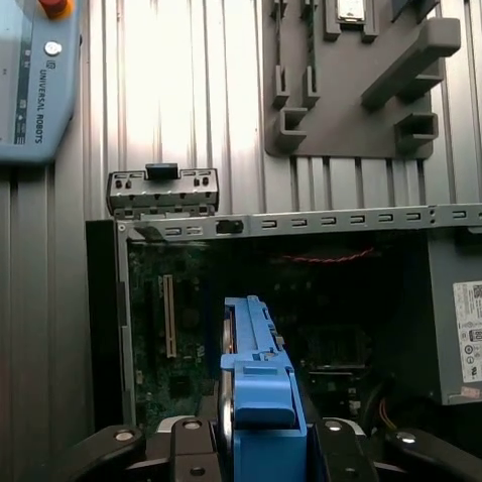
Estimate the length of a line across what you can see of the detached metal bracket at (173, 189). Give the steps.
Actual size ≈ 9.1 cm
Edges: (105, 193), (219, 187)
Apparent size = √((219 - 105)² + (193 - 187)²) = 114 px
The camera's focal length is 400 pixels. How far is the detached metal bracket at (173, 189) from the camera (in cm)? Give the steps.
Distance = focal length · actual size / apparent size = 400 · 9.1 / 114 = 31.9 cm
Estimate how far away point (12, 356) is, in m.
0.43
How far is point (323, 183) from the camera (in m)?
0.47
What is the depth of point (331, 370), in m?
0.43
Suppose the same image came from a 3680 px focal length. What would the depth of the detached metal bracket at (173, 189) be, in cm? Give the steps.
Distance = focal length · actual size / apparent size = 3680 · 9.1 / 114 = 293.8 cm
